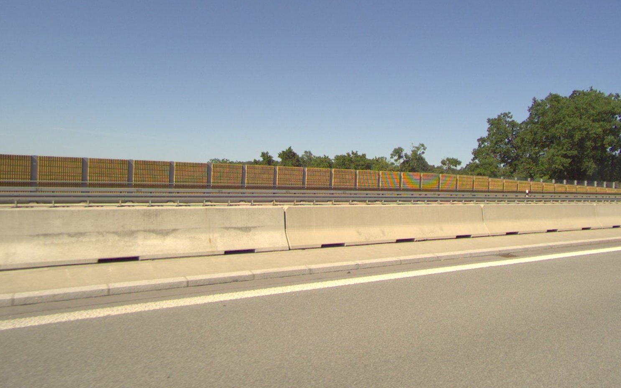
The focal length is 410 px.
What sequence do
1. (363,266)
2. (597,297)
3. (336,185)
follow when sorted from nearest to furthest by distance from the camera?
1. (597,297)
2. (363,266)
3. (336,185)

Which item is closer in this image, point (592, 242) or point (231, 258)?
point (231, 258)

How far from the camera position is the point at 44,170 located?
712 inches

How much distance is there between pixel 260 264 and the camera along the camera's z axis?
654 centimetres

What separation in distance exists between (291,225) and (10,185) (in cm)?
1460

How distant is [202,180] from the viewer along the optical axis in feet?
71.8

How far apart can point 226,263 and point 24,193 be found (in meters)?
14.6

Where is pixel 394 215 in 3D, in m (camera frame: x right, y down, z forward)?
(1.93, 0.48, 9.59)

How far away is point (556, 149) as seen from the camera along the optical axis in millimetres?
49823

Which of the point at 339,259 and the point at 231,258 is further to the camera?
the point at 339,259

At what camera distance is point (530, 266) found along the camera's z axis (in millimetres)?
7623

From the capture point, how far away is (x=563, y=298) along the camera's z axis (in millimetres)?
5657

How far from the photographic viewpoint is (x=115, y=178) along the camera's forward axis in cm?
1959

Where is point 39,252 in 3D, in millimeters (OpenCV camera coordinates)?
(-3854, 794, 5758)

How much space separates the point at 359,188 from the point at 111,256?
20827 mm

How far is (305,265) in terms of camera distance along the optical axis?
6827 millimetres

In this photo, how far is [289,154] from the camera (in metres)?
53.7

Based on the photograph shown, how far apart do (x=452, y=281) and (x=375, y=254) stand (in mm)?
1688

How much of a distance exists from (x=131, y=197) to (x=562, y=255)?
1813 cm

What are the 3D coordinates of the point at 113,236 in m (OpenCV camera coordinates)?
(-3.05, 0.63, 6.30)

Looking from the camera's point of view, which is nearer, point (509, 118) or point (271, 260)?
point (271, 260)

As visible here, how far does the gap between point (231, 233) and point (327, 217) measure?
215cm

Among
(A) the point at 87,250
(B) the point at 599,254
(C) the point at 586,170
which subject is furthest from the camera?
(C) the point at 586,170
